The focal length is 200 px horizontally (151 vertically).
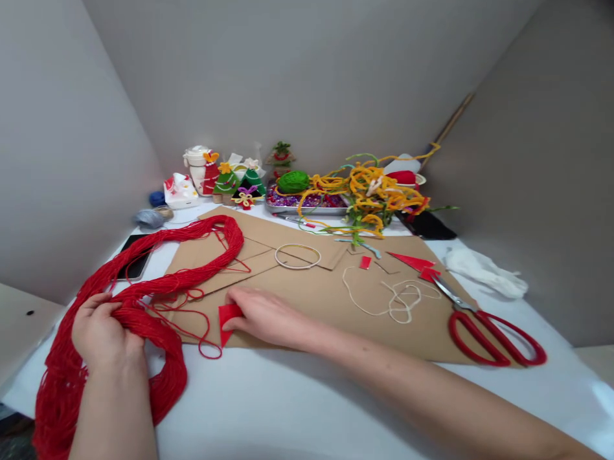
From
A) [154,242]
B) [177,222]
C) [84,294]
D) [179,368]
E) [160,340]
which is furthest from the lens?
[177,222]

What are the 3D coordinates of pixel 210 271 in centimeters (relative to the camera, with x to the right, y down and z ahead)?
(-17.5, 10.4, 34.2)

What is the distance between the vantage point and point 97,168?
33.2 centimetres

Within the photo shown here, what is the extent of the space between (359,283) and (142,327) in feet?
1.167

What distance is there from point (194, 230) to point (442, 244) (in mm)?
553

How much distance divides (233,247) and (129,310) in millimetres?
224

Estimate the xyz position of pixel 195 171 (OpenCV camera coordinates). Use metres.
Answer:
(-0.317, -0.230, 0.523)

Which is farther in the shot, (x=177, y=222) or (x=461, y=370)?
(x=177, y=222)

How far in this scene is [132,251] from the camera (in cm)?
34.0

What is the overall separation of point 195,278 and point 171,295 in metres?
0.055

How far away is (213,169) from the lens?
0.512 m

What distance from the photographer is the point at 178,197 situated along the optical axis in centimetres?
50.3

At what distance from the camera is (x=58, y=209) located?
27.2cm

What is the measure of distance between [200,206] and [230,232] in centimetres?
21.8

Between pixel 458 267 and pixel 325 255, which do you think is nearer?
pixel 325 255

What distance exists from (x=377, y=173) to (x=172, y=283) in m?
0.523

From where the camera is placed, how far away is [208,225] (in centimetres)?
45.3

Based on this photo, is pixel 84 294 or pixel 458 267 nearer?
pixel 84 294

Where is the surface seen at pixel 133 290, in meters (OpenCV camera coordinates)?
(-0.260, 0.125, 0.247)

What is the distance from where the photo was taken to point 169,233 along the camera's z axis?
0.401 meters

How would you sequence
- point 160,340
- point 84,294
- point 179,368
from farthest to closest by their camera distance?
point 84,294
point 179,368
point 160,340

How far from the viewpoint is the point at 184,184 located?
0.509 meters

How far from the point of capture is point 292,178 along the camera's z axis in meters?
0.580
